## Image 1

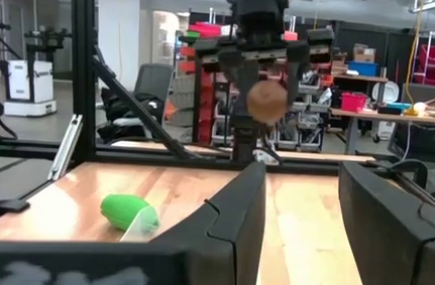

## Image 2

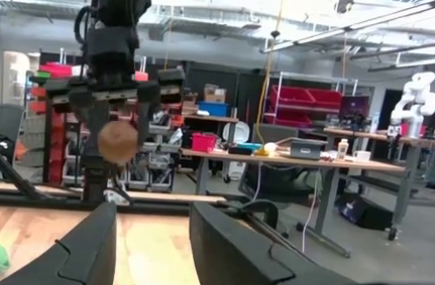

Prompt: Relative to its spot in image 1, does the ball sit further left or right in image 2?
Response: left

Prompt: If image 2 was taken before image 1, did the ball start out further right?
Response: no

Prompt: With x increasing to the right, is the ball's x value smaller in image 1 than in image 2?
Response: no

